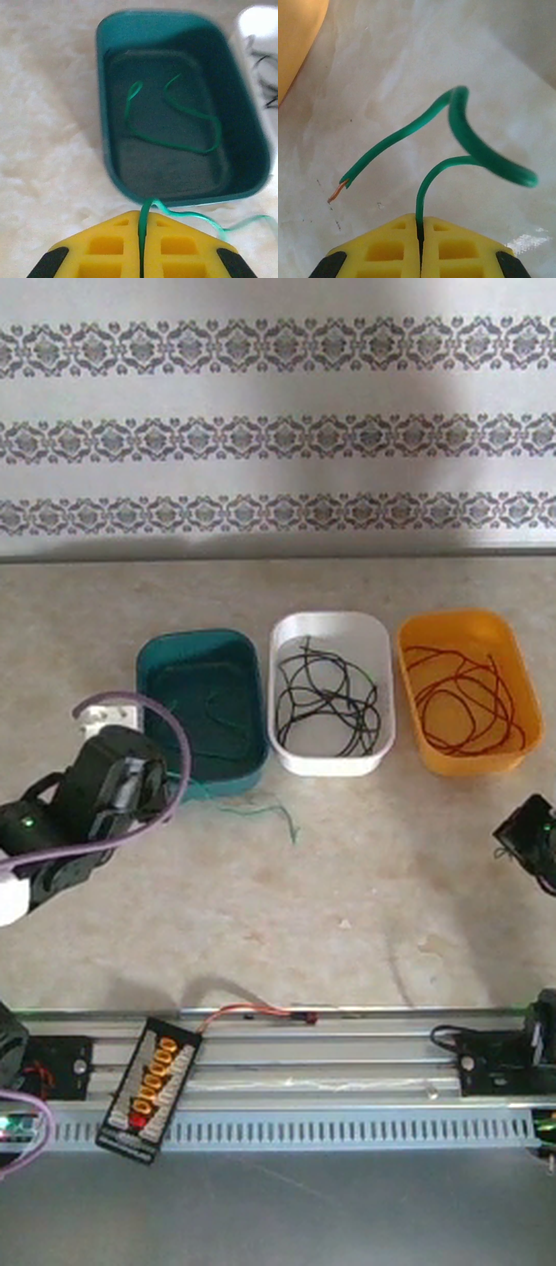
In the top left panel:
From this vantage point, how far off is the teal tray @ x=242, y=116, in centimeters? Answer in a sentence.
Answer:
Seen from the camera, the teal tray @ x=242, y=116 lies at a depth of 25.5 cm.
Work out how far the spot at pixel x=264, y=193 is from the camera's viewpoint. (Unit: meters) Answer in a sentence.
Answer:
Seen from the camera, the spot at pixel x=264, y=193 lies at a depth of 0.272 m.
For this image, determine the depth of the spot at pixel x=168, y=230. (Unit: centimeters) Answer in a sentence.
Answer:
Relative to the camera, the spot at pixel x=168, y=230 sits at a depth of 7.4 cm.
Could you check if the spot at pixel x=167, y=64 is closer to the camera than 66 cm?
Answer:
yes
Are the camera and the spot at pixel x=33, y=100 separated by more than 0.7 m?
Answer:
no
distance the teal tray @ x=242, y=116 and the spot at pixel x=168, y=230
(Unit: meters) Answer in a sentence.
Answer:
The distance separating the teal tray @ x=242, y=116 and the spot at pixel x=168, y=230 is roughly 0.217 m.
